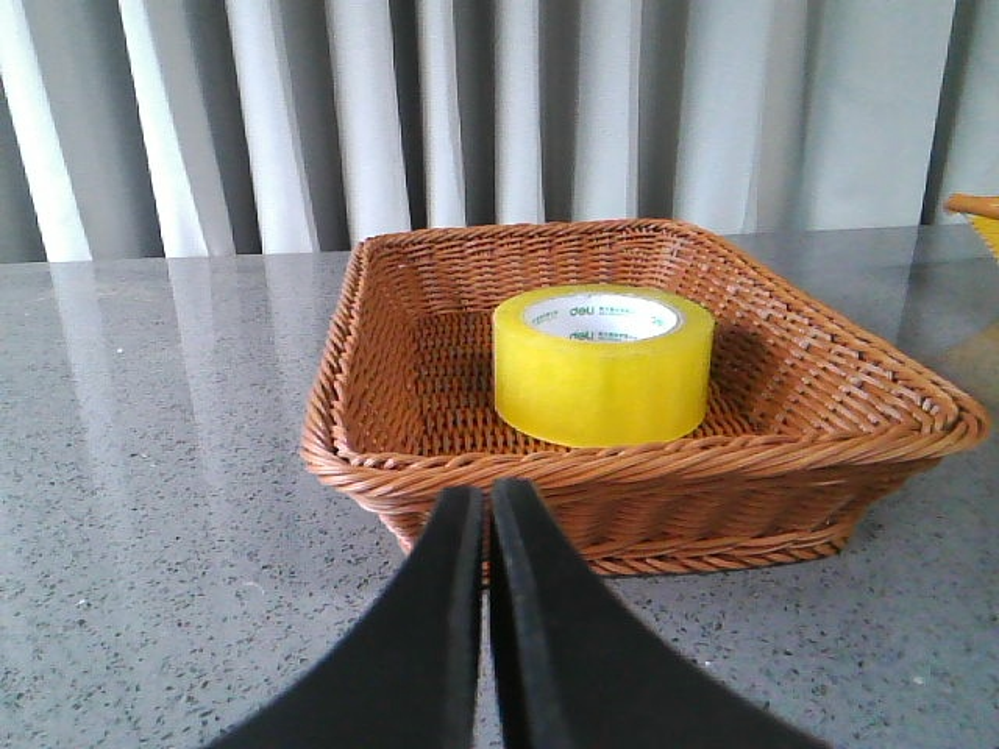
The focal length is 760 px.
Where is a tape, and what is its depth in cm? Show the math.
Position in the image: (601, 365)
Edges: (495, 365), (709, 365)
Apparent span = 709 − 495 = 214 px
Real span ≈ 10.3 cm
Distance = focal length × real span ÷ apparent span = 760 × 10.3 ÷ 214 = 36.6 cm
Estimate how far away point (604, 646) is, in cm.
7.0
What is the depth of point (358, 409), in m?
0.31
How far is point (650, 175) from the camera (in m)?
0.78
